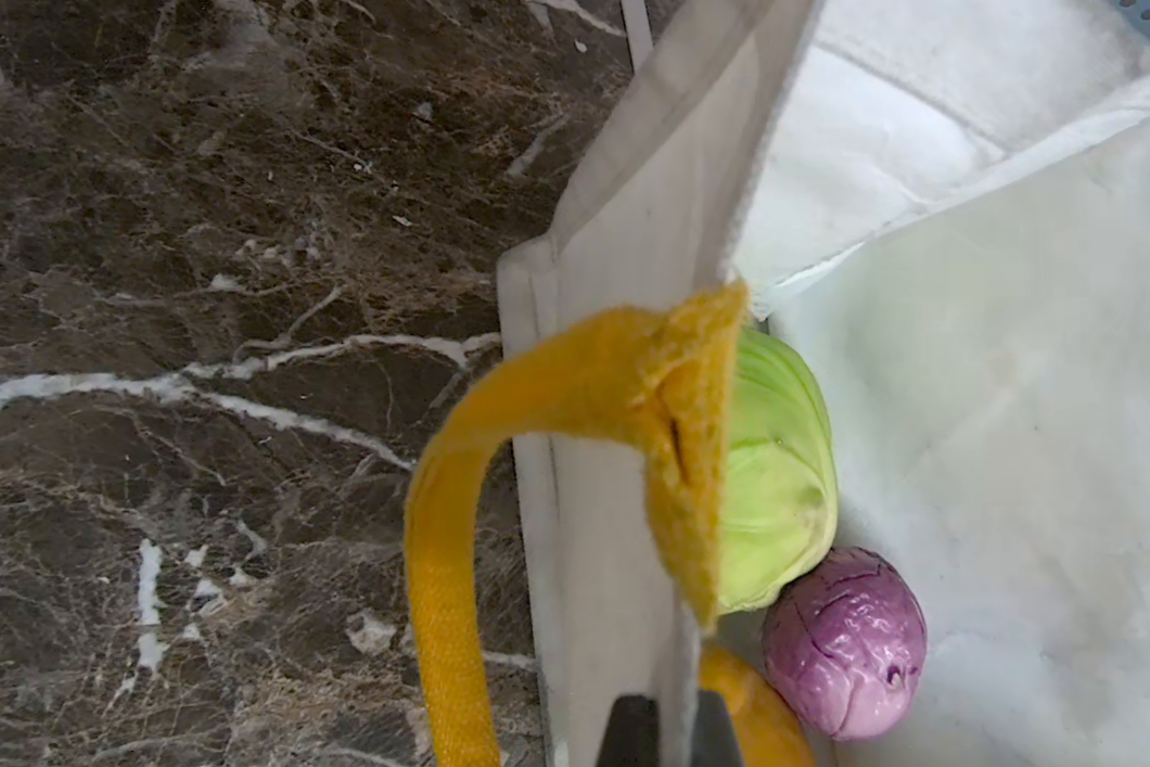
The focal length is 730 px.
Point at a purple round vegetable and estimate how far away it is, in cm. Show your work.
Position in the image: (842, 641)
Edge pixels: (786, 701), (913, 595)
Size in pixels = √((913 - 786)² + (701 - 595)²) = 165 px
Actual size ≈ 5.7 cm
Depth = focal length · actual size / size in pixels = 730 · 5.7 / 165 = 25.2 cm
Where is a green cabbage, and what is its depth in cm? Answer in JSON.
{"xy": [777, 483], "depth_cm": 24.3}
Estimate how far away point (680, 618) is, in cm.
8.1
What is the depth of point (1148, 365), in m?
0.20
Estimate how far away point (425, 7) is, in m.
0.34
